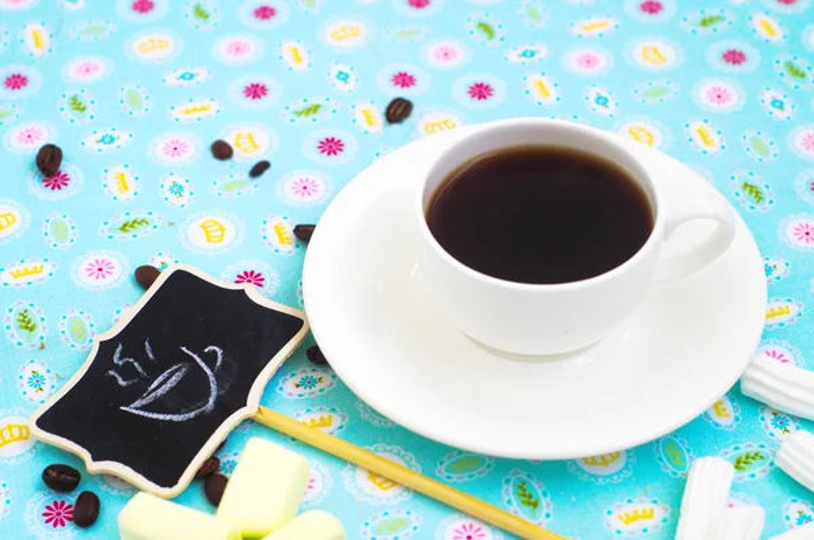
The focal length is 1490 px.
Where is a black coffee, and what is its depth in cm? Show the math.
Location: (539, 215)
Edge pixels: (428, 212), (650, 217)
Span in the image = √((650 - 428)² + (217 - 212)²) = 222 px
True span ≈ 7.5 cm
Depth = focal length · true span / span in the image = 1490 · 7.5 / 222 = 50.3 cm
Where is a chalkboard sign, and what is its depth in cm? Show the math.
Location: (170, 380)
Edge pixels: (78, 453), (270, 301)
Span in the image = √((270 - 78)² + (453 - 301)²) = 245 px
True span ≈ 8.6 cm
Depth = focal length · true span / span in the image = 1490 · 8.6 / 245 = 52.3 cm
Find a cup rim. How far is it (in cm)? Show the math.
Location: (543, 286)
Edge pixels: (418, 210), (662, 210)
Span in the image = 662 - 418 = 244 px
True span ≈ 7.8 cm
Depth = focal length · true span / span in the image = 1490 · 7.8 / 244 = 47.6 cm
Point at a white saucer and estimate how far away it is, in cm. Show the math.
Location: (522, 388)
Edge pixels: (307, 299), (742, 368)
Span in the image = √((742 - 307)² + (368 - 299)²) = 440 px
True span ≈ 14.9 cm
Depth = focal length · true span / span in the image = 1490 · 14.9 / 440 = 50.5 cm
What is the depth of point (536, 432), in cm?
47.7
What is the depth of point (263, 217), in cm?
59.2
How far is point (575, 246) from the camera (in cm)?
49.2
